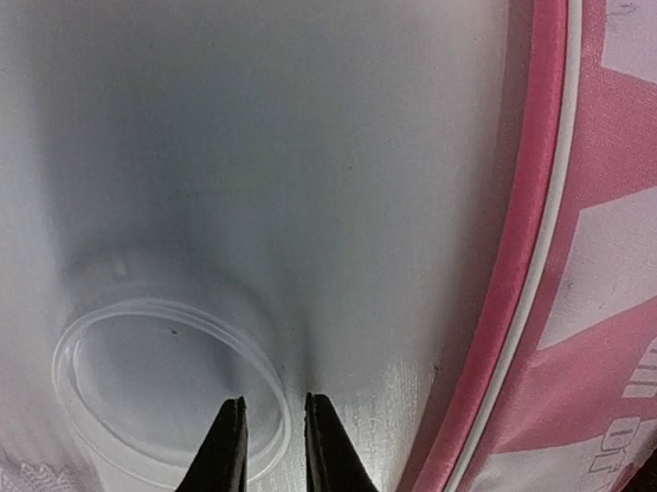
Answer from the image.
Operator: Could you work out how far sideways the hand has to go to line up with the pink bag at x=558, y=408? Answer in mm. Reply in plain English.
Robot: The side-to-side move that centers the gripper on the pink bag at x=558, y=408 is 68 mm right.
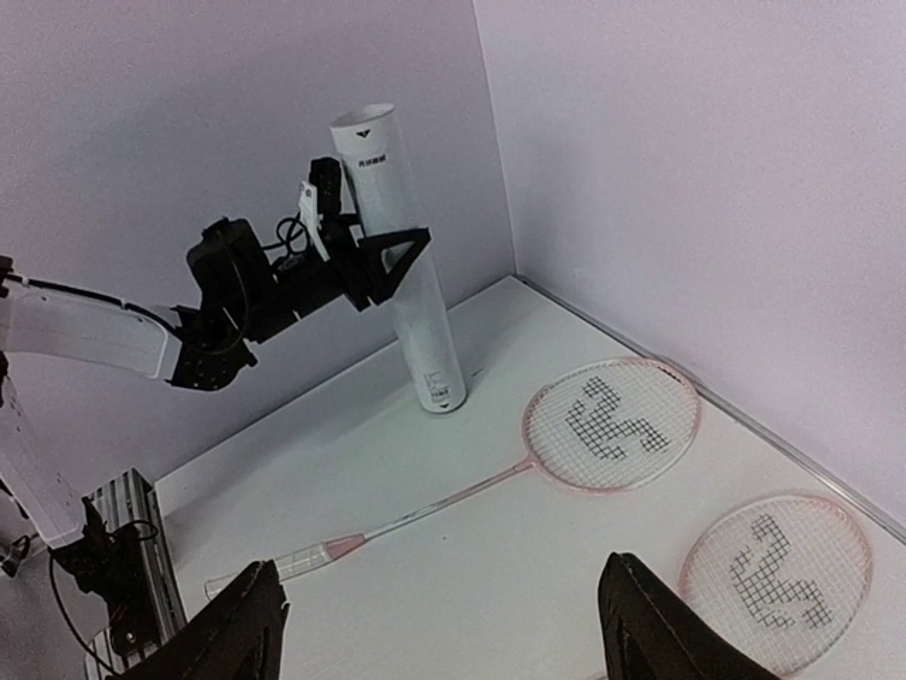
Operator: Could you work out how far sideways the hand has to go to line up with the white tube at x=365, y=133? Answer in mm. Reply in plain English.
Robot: The side-to-side move that centers the gripper on the white tube at x=365, y=133 is 65 mm left.
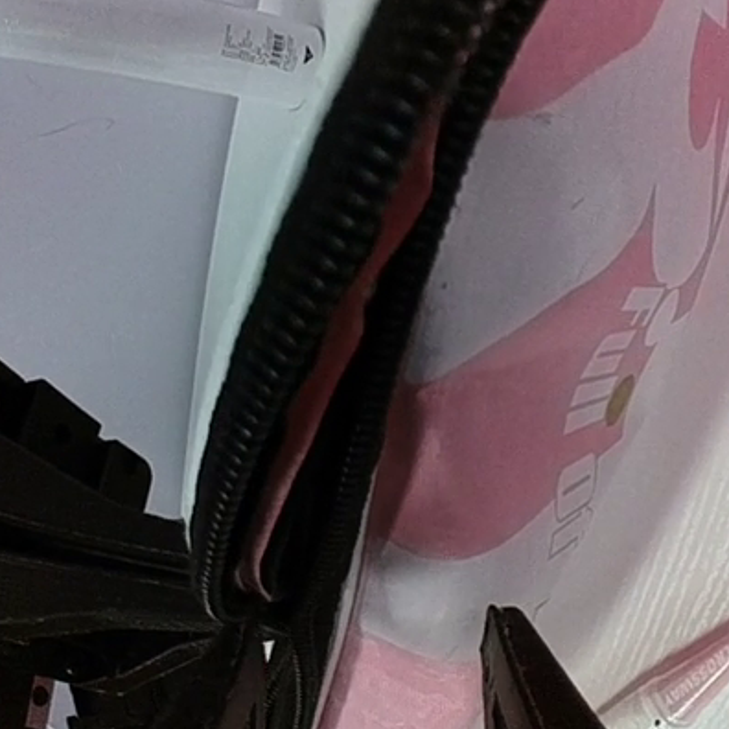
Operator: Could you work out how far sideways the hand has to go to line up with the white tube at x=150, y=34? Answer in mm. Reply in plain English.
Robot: The side-to-side move that centers the gripper on the white tube at x=150, y=34 is 138 mm left.
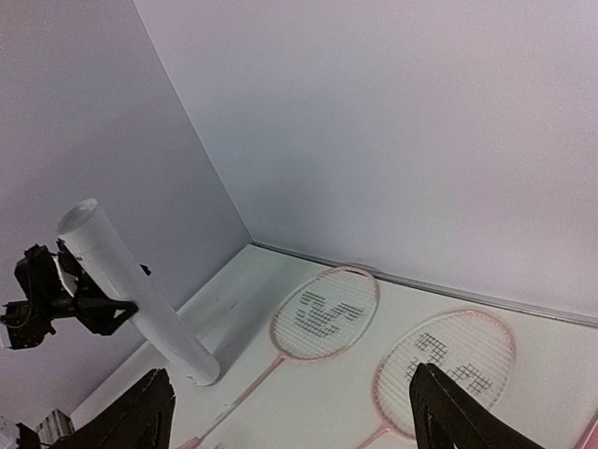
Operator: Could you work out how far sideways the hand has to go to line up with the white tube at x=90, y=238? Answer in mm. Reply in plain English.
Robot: The side-to-side move that centers the gripper on the white tube at x=90, y=238 is 242 mm left.
